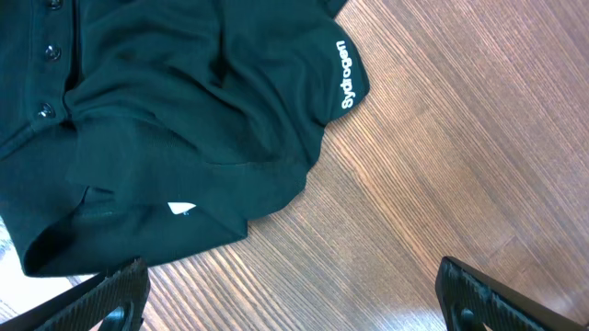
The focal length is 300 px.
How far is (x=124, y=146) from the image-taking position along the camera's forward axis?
19.5 cm

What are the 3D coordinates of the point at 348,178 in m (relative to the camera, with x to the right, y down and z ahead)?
(0.048, 0.011, 0.268)

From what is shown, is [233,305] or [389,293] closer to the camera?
[233,305]

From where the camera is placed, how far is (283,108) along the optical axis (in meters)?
0.23

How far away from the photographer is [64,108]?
0.661 feet

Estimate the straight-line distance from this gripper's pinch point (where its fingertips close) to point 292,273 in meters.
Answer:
0.18

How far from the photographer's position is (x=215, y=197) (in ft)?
0.70

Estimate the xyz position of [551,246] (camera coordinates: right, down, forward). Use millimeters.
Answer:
(270, 85, 311)

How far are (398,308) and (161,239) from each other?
0.22 meters

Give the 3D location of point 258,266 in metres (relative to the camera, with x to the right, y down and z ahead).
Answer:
(-0.032, 0.086, 0.255)

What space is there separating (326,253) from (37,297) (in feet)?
0.75

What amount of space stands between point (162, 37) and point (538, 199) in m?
0.38

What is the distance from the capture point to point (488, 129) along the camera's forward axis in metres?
0.29

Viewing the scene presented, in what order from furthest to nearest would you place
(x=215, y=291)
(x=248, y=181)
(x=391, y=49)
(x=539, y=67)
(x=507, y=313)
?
(x=539, y=67) → (x=391, y=49) → (x=215, y=291) → (x=248, y=181) → (x=507, y=313)

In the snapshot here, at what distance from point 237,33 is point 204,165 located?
0.308 feet

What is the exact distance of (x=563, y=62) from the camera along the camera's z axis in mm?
308

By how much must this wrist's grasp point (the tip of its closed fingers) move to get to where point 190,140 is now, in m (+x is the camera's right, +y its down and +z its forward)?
(-0.066, -0.050, 0.094)

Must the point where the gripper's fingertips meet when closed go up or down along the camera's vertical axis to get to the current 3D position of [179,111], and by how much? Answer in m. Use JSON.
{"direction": "up", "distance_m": 0.068}

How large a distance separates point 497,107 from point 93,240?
0.38 m

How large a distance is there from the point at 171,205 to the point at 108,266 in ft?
0.21

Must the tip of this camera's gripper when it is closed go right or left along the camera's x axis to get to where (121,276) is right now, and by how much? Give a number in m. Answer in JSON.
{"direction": "left", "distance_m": 0.047}

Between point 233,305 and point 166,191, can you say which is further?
point 233,305

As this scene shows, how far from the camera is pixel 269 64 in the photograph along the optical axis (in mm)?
223

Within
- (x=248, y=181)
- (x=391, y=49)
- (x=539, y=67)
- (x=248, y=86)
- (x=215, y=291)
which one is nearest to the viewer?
(x=248, y=181)

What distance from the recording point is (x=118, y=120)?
19.9 centimetres

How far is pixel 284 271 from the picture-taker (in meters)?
0.26

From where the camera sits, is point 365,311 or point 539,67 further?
point 539,67
